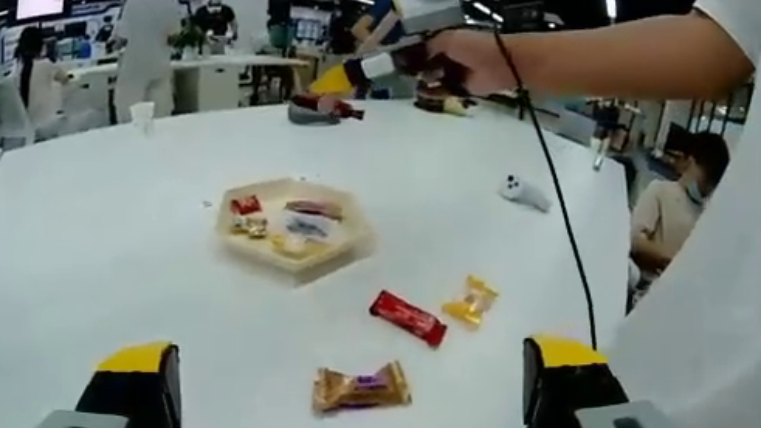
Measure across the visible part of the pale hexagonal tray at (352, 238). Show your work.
Real size: about 22.1 cm
Edge pixels: (219, 210), (372, 243)
Apparent size = sqrt((372 - 219)^2 + (243 - 210)^2) = 157 px
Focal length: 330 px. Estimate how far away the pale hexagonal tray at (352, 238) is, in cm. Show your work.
Depth = focal length * real size / apparent size = 330 * 22.1 / 157 = 46.5 cm
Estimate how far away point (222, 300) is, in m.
0.322
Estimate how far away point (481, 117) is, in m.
1.579
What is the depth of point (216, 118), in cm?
94.0
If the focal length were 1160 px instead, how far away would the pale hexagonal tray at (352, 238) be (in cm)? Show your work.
Depth = focal length * real size / apparent size = 1160 * 22.1 / 157 = 163.3 cm
